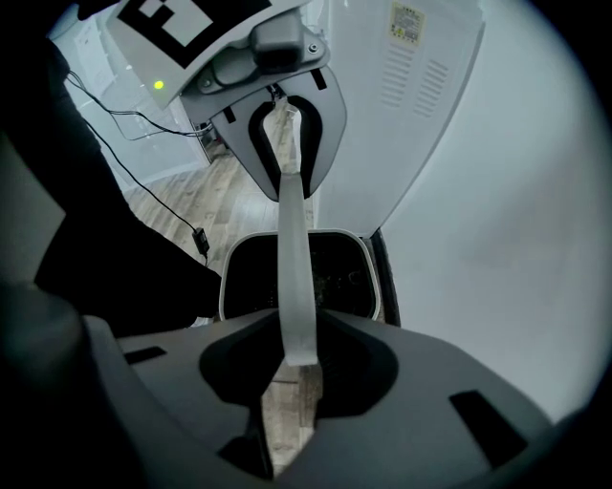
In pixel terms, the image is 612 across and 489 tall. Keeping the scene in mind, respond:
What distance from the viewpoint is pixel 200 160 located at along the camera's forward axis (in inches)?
39.17

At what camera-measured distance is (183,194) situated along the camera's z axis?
88.8 centimetres

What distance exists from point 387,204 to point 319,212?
0.247m

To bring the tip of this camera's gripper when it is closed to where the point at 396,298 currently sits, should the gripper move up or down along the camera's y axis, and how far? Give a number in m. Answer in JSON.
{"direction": "down", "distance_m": 0.158}

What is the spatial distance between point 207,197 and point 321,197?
85.1 cm

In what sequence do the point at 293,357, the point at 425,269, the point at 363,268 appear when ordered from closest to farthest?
the point at 293,357, the point at 363,268, the point at 425,269

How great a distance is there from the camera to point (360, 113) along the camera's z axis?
21.8 cm

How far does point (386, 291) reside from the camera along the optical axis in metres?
0.526

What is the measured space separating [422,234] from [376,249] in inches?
11.45

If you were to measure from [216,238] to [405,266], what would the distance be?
2.841 ft

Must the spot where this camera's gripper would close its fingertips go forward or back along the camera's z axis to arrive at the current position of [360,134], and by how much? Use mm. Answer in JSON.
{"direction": "forward", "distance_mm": 153}

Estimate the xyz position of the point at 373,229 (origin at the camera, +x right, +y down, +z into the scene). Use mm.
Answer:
(307, -56, 619)

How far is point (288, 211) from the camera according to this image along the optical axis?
0.369ft

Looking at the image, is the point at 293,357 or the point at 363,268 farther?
the point at 363,268

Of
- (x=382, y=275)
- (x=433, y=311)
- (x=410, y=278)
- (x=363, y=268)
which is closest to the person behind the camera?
(x=363, y=268)

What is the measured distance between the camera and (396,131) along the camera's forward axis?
240 mm

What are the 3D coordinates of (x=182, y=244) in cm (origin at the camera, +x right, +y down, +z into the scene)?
(-71.5, 1.2, 68.7)

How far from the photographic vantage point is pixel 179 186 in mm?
939

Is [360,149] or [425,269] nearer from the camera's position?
[360,149]

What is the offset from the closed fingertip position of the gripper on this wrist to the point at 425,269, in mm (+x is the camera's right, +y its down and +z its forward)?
(340, 25, 226)

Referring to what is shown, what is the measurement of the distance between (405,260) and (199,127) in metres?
2.332

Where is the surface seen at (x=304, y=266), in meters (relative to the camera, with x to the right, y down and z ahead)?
(-0.001, 0.017, 0.094)

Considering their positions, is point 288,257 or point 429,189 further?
point 429,189

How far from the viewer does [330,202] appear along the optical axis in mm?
468

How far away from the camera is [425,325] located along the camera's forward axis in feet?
0.983

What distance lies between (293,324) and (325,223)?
0.525m

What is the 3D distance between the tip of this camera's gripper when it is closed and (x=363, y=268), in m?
0.176
